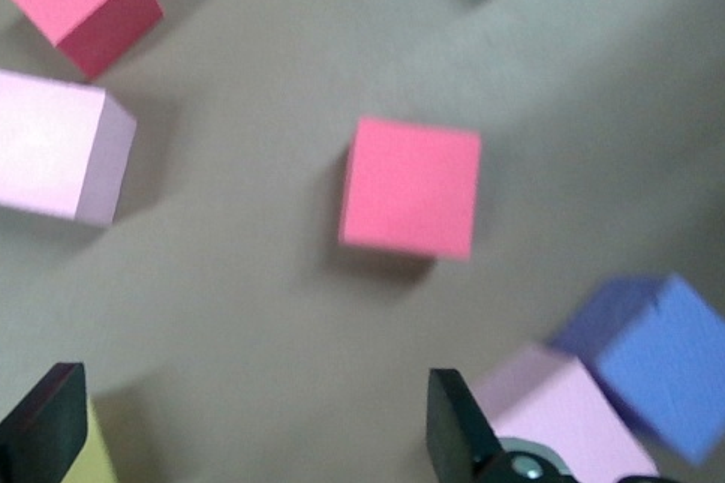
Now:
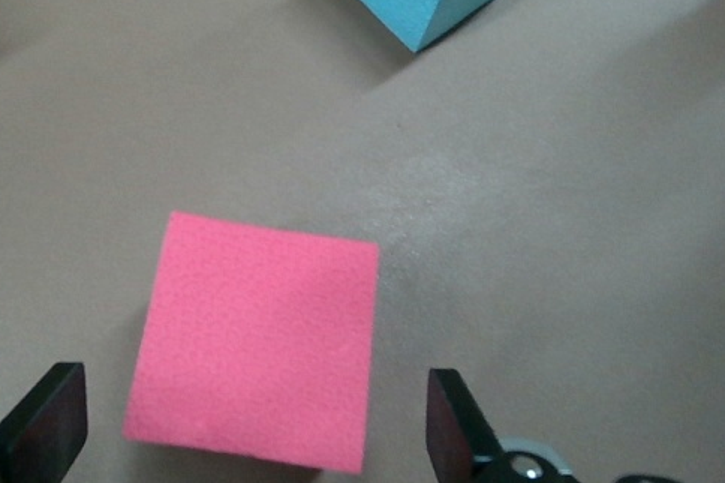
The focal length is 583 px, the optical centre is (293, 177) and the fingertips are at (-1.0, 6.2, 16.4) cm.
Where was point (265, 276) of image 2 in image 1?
[415, 155]
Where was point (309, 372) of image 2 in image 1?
[439, 207]
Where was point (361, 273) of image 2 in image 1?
[471, 153]
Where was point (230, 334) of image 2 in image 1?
[396, 187]
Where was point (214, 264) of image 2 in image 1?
[386, 147]
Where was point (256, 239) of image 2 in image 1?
[409, 133]
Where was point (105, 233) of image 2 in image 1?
[295, 119]
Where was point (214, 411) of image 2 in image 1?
[389, 228]
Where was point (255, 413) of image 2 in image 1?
[410, 229]
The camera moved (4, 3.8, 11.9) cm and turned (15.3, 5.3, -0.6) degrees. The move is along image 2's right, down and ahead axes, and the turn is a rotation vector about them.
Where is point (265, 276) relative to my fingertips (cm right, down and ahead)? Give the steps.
Match in image 1: (415, 155)
Lens distortion: small
Without the rotation = (415, 155) rotated by (-15.3, -5.3, 0.6) degrees = (361, 313)
Parallax in x = 361 - 265 = 96 px
Pixels from centre = 361 - 293 = 68 px
Depth = (focal length · move right - pixels from centre · move ahead) / parallax = (583 · 4 - 68 · 11.9) / 96 = (2332 - 809.2) / 96 = 1522.8 / 96 = 15.9 cm
Right of the camera = (x - centre x) · depth / focal length = (265 - 293) · 15.9 / 583 = -0.8 cm
Down from the camera = (y - centre y) · depth / focal length = (276 - 177) · 15.9 / 583 = 2.7 cm
From the fingertips = (right, down, depth) - fingertips = (-0.8, 2.7, 15.9) - (-1.0, 6.2, 16.4) = (0.2, -3.5, -0.5) cm
Between the fingers? no
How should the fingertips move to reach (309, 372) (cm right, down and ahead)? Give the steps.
Match in image 1: (439, 207)
Lens distortion: small
Without the rotation = (439, 207) rotated by (-15.3, -5.3, 0.6) degrees = (387, 368)
Parallax in x = 387 - 309 = 78 px
Pixels from centre = 387 - 293 = 94 px
Depth = (focal length · move right - pixels from centre · move ahead) / parallax = (583 · 4 - 94 · 11.9) / 78 = (2332 - 1118.6) / 78 = 1213.4 / 78 = 15.6 cm
Right of the camera = (x - centre x) · depth / focal length = (309 - 293) · 15.6 / 583 = 0.4 cm
Down from the camera = (y - centre y) · depth / focal length = (372 - 177) · 15.6 / 583 = 5.2 cm
From the fingertips = (right, down, depth) - fingertips = (0.4, 5.2, 15.6) - (-1.0, 6.2, 16.4) = (1.4, -1.0, -0.8) cm
Between the fingers? maybe
